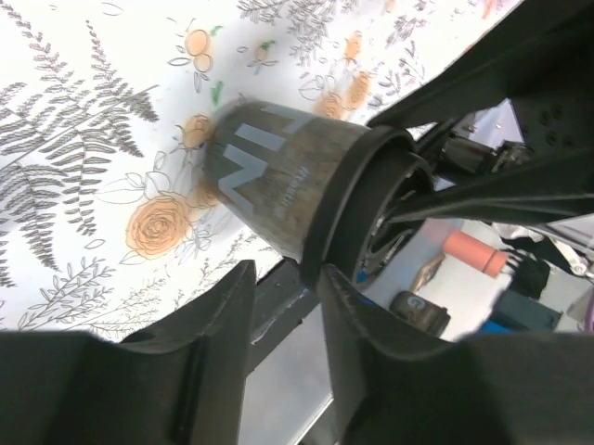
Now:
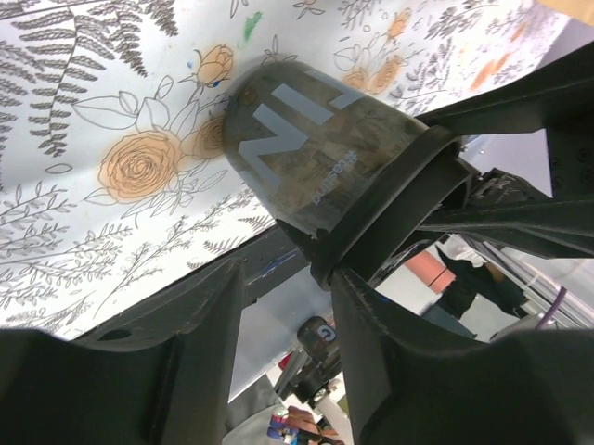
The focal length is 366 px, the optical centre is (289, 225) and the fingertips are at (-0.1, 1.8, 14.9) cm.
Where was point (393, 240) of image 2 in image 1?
[360, 238]
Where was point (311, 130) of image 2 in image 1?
[269, 156]
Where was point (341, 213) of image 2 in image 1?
[307, 222]
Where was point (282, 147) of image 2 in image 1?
[249, 177]
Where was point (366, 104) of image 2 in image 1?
[313, 123]
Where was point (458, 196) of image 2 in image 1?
[422, 185]
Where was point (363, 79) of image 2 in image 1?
[335, 100]
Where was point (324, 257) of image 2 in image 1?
[307, 264]
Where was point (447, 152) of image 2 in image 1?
[393, 147]
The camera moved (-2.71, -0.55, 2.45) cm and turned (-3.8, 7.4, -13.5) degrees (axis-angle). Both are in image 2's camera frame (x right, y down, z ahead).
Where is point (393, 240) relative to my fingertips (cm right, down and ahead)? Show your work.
Same point in image 1: (360, 238)
Lens distortion: small
With the camera's turn undone = (360, 238) rotated by (3.8, -7.4, 13.5) degrees = (310, 224)
Shift in x = 310 - 393 = -83 px
Pixels from centre = 310 - 289 = 21 px
Depth = (focal length * move right - pixels from centre * move ahead) / shift = (366 * (-2.71) - 21 * 2.45) / (-83) = (-991.86 - 51.45) / (-83) = -1043.31 / (-83) = 12.6 cm
Right of the camera = (x - centre x) * depth / focal length = (393 - 289) * 12.6 / 366 = 3.6 cm
Down from the camera = (y - centre y) * depth / focal length = (240 - 225) * 12.6 / 366 = 0.5 cm
Offset = (right, down, depth) - fingertips = (3.6, 0.5, 12.6) - (-0.1, 1.8, 14.9) = (3.7, -1.3, -2.3) cm
Between the fingers? no
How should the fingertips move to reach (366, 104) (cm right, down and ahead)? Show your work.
Same point in image 1: (313, 123)
Lens distortion: small
With the camera's turn undone = (313, 123) rotated by (3.8, -7.4, 13.5) degrees = (293, 100)
Shift in x = 293 - 366 = -73 px
Pixels from centre = 293 - 289 = 4 px
Depth = (focal length * move right - pixels from centre * move ahead) / shift = (366 * (-2.71) - 4 * 2.45) / (-73) = (-991.86 - 9.8) / (-73) = -1001.66 / (-73) = 13.7 cm
Right of the camera = (x - centre x) * depth / focal length = (366 - 289) * 13.7 / 366 = 2.9 cm
Down from the camera = (y - centre y) * depth / focal length = (104 - 225) * 13.7 / 366 = -4.5 cm
Offset = (right, down, depth) - fingertips = (2.9, -4.5, 13.7) - (-0.1, 1.8, 14.9) = (3.0, -6.3, -1.2) cm
Between the fingers? no
